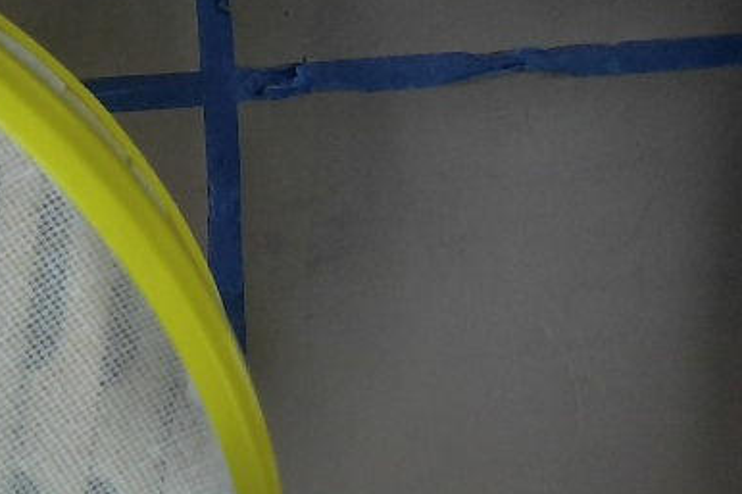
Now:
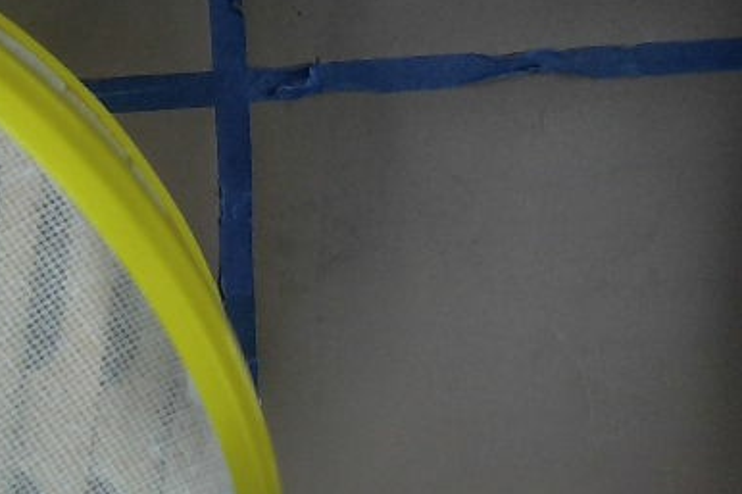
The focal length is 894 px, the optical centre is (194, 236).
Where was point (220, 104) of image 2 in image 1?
[208, 104]
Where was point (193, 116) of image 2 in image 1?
[182, 116]
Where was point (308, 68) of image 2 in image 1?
[295, 67]
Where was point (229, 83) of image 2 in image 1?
[217, 83]
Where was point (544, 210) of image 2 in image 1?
[531, 207]
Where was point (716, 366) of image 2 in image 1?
[703, 361]
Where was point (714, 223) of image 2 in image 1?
[699, 220]
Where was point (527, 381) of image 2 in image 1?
[516, 377]
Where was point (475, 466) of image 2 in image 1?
[466, 462]
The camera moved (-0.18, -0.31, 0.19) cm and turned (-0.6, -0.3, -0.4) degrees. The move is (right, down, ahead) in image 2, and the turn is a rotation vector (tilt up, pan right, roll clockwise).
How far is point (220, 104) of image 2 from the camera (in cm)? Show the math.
Match in image 1: (208, 104)
Lens distortion: small
Without the rotation = (208, 104) rotated by (0.6, 0.3, 0.4) degrees = (214, 95)
Shift in y = 95 - 104 = -9 px, too small to triangulate
Estimated depth ≈ 25.3 cm
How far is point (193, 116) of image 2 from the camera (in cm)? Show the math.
Match in image 1: (182, 116)
Lens distortion: small
Without the rotation = (182, 116) rotated by (0.6, 0.3, 0.4) degrees = (188, 106)
Shift in y = 106 - 116 = -10 px
Pixels from centre = 106 - 236 = -130 px
Depth = (focal length · move down - pixels from centre · move ahead) / shift = (894 · (-0.31) - (-130) · 0.19) / (-10) = (-277.14 - (-24.7)) / (-10) = -252.44 / (-10) = 25.2 cm
